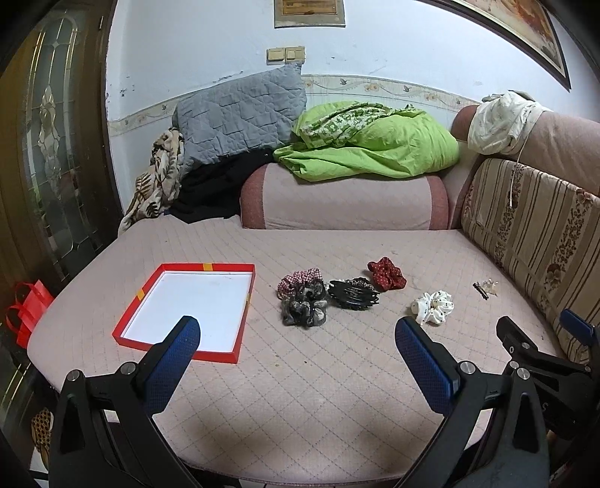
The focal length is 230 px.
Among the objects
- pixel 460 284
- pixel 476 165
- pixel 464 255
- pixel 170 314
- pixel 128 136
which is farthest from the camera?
pixel 128 136

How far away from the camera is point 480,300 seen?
0.42 metres

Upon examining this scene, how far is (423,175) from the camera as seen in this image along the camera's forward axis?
0.78 meters

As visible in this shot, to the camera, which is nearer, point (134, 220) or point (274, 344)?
point (274, 344)

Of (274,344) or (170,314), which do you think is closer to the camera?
(274,344)

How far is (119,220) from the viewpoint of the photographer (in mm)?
1065

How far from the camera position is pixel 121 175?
3.341 feet

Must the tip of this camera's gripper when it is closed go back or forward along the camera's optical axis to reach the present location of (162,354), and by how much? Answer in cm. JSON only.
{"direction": "back", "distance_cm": 5.9}

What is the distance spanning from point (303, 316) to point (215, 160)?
0.76 meters

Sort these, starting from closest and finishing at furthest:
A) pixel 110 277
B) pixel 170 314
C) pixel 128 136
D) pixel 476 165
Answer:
pixel 170 314 < pixel 110 277 < pixel 476 165 < pixel 128 136

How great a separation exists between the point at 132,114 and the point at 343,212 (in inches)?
50.07

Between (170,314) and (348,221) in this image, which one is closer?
(170,314)

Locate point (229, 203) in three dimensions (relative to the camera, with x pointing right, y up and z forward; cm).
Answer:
(-27.6, 19.0, 87.6)

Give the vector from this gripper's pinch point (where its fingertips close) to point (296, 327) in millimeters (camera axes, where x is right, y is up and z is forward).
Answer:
(-5, -107, 283)

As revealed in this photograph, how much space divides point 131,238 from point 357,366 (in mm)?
890

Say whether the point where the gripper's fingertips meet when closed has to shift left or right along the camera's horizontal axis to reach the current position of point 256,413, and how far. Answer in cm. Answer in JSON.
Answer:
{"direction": "left", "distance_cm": 5.9}

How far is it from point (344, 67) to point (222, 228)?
0.87 m

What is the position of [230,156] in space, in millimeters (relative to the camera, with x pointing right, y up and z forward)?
(-278, 384, 856)

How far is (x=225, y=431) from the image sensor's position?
0.23 m

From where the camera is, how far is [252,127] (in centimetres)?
81.4

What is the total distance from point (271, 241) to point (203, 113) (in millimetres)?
629

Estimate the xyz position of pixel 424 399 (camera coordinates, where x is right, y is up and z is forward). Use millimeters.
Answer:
(190, -223, 257)

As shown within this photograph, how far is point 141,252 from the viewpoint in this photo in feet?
2.15

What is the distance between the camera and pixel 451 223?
2.576 feet

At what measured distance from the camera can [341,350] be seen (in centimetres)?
36.1

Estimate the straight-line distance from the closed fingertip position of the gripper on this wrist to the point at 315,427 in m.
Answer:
0.23

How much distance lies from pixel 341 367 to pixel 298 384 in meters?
0.07
